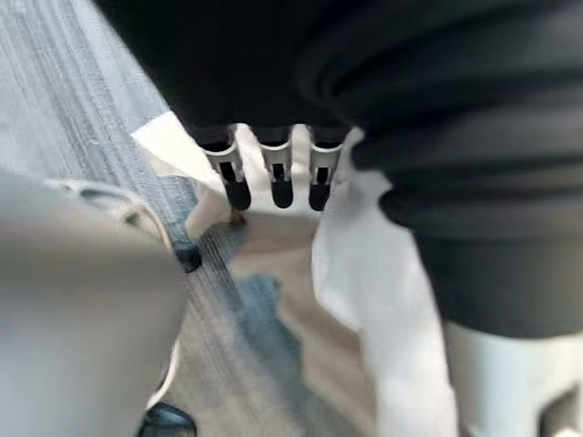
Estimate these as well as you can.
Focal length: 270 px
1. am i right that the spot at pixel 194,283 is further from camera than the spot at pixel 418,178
Yes.
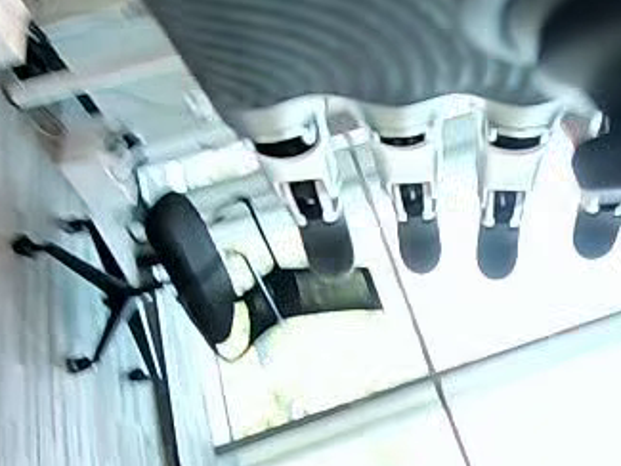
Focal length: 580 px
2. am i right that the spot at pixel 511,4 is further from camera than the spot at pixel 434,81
No.
